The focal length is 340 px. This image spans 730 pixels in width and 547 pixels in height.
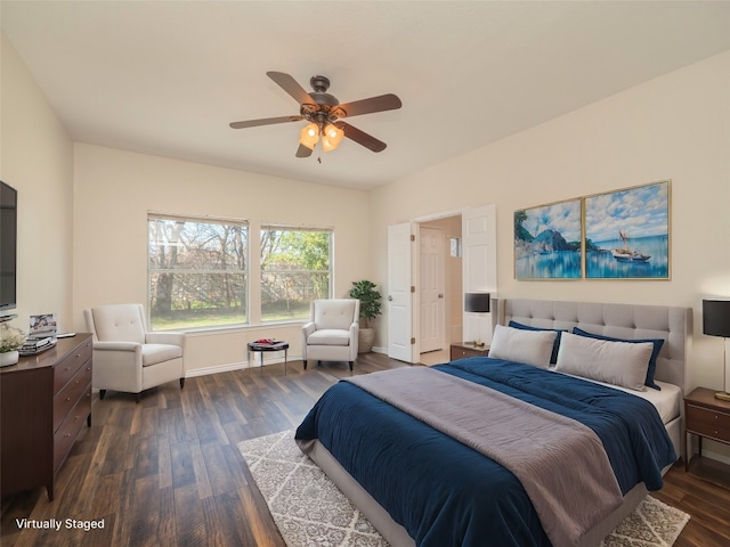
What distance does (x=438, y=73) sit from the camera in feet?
8.70

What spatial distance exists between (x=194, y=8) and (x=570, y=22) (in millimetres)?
2310

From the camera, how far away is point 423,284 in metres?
5.78

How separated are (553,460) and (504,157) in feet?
11.0

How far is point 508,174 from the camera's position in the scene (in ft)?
12.7

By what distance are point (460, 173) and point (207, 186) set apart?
11.5 ft

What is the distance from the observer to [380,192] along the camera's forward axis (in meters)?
6.02

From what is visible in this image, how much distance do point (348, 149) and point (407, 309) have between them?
2.53m

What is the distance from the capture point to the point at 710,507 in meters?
1.99

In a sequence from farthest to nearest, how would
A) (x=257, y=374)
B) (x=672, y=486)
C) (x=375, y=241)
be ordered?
(x=375, y=241) → (x=257, y=374) → (x=672, y=486)

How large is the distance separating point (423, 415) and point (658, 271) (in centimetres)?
236

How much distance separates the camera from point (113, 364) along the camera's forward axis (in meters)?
3.54

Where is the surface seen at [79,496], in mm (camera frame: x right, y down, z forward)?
(-1744, 1361, 2062)

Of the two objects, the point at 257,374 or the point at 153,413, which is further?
the point at 257,374

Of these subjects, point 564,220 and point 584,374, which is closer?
point 584,374

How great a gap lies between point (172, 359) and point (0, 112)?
2.69m

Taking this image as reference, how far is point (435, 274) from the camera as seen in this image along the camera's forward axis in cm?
599

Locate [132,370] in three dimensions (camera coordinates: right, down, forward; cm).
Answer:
(-242, 102, 353)

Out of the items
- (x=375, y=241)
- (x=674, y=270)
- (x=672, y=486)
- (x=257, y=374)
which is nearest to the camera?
(x=672, y=486)

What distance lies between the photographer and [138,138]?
3.88 meters

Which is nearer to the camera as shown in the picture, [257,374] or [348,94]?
[348,94]

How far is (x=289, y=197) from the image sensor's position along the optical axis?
5.47 meters

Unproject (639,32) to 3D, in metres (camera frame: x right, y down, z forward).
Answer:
(1.80, -1.58, 2.22)
